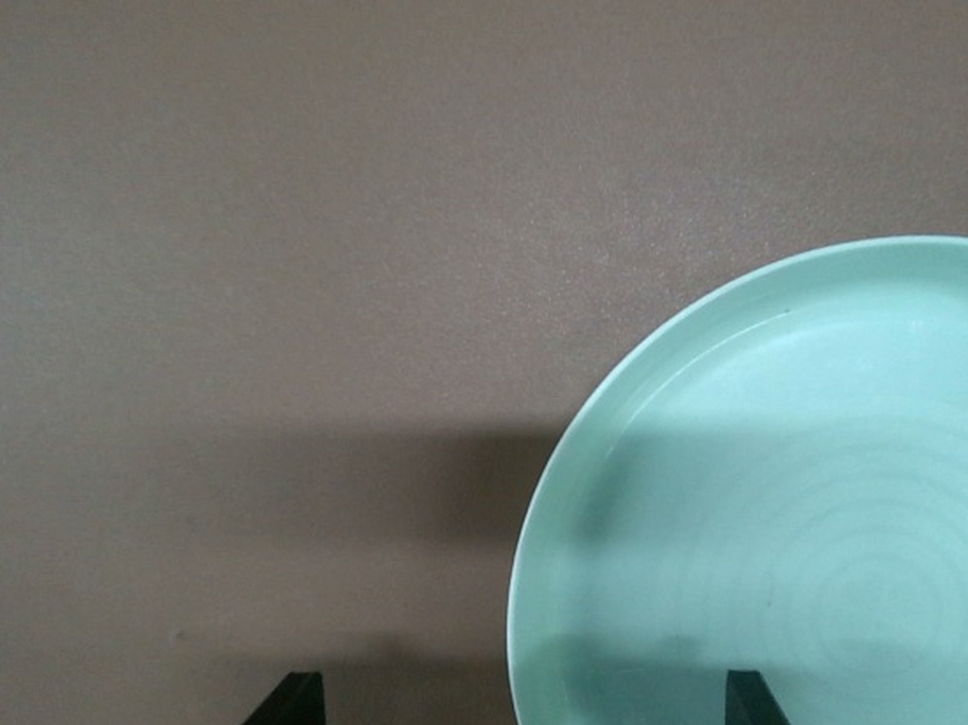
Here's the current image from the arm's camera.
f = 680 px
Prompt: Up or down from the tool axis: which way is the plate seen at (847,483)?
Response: up

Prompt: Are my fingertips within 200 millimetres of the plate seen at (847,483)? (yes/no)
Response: yes

